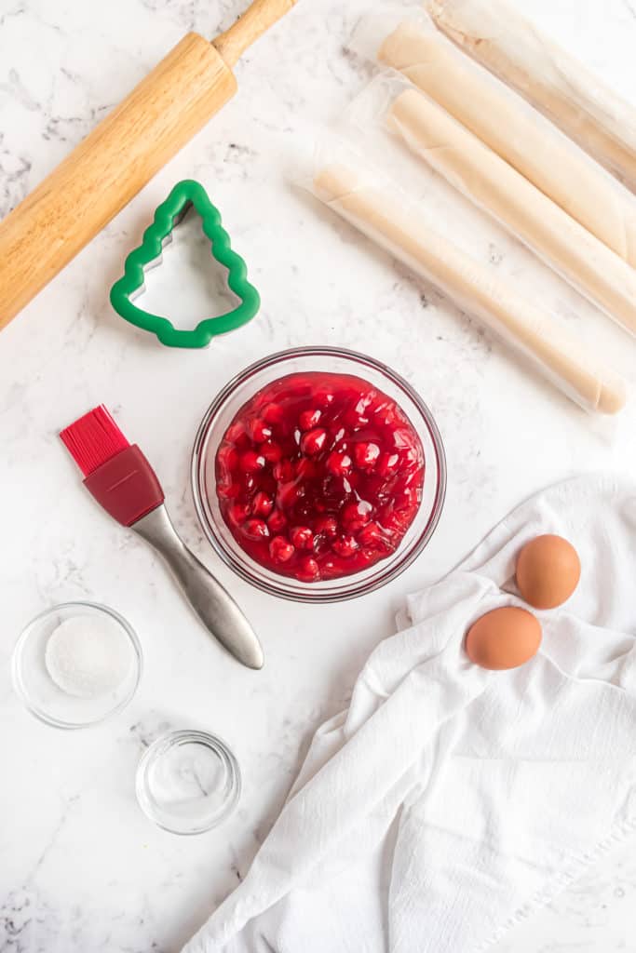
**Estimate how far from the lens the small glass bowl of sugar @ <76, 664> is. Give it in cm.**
About 97.6 cm.

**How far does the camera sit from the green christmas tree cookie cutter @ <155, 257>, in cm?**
About 96.1 cm.

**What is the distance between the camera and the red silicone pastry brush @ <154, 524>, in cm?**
About 97.1 cm.

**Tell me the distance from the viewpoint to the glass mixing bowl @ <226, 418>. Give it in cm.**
About 97.8 cm.

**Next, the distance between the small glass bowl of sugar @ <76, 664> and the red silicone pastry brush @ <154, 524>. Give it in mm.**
About 111 mm.

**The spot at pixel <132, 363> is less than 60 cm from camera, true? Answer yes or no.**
No.

